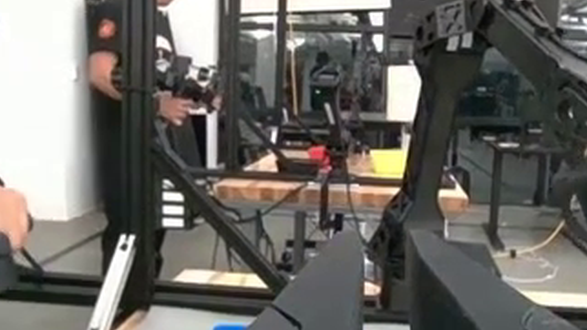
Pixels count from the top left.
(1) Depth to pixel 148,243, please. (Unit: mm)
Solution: around 830 mm
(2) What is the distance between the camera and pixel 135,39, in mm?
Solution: around 786 mm
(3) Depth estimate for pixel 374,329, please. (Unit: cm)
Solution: around 76.9 cm
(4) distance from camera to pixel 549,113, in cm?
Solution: around 47.6 cm
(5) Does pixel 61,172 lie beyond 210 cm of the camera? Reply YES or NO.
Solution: YES
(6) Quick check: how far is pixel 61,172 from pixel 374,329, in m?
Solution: around 3.642 m
